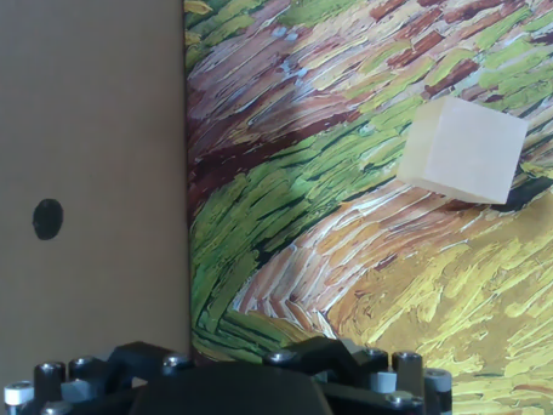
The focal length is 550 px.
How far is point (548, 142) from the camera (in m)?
0.428
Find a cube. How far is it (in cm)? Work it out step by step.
Location: (466, 137)
Opposite edges: (408, 133), (516, 167)
Size in pixels = √((516 − 408)² + (167 − 133)²) = 113 px
Physical size ≈ 7.8 cm
Distance = focal length × physical size ÷ size in pixels = 550 × 7.8 ÷ 113 = 38.0 cm
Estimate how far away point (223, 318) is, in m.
0.421
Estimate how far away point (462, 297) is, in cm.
42.5
